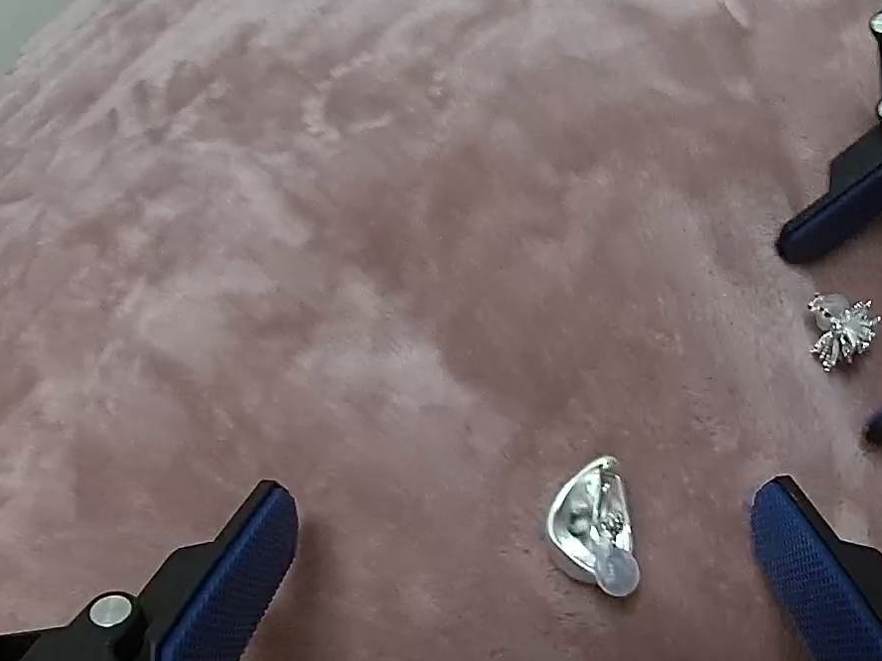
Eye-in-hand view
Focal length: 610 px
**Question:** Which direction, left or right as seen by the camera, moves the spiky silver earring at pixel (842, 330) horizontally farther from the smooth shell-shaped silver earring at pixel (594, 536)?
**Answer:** right

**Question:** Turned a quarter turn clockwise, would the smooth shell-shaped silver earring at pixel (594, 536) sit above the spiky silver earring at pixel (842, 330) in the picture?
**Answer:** yes

